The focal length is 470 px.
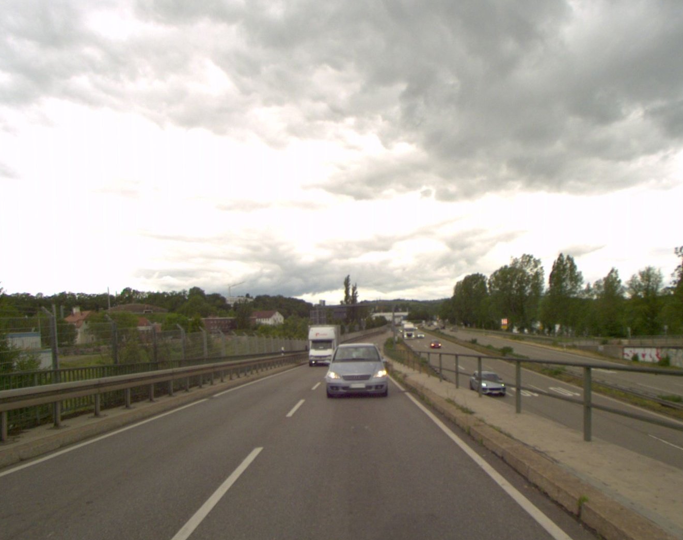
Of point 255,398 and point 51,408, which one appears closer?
point 51,408

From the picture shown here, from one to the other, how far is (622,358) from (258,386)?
57861mm

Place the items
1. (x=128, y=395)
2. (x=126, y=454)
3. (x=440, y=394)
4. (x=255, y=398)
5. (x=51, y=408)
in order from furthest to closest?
1. (x=255, y=398)
2. (x=440, y=394)
3. (x=128, y=395)
4. (x=51, y=408)
5. (x=126, y=454)

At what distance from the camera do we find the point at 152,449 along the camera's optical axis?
7382 mm

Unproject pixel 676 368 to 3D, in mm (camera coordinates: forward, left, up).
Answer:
(48599, -35491, -10599)

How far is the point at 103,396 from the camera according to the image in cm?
950

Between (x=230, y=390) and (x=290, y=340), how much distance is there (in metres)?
24.7

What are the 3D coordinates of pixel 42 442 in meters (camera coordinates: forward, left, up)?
(7.57, 5.04, -2.91)

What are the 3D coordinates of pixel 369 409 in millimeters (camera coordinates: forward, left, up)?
(11237, -664, -3470)

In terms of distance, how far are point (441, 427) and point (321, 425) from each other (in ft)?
7.99

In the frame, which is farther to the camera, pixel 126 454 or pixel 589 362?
pixel 589 362

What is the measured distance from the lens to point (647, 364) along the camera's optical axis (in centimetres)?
5232

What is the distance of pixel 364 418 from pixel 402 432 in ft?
5.72

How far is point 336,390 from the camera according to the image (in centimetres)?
1274

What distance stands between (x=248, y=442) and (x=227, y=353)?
49.8ft

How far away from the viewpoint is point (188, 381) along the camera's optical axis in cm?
1471

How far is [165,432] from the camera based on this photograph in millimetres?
8997

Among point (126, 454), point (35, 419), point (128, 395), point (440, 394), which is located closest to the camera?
point (126, 454)

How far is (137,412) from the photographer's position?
10894mm

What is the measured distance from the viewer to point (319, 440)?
7.82m

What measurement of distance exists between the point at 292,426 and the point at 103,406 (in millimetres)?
4804

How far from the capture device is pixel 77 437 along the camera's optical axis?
798 centimetres

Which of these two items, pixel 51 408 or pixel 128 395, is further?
pixel 128 395
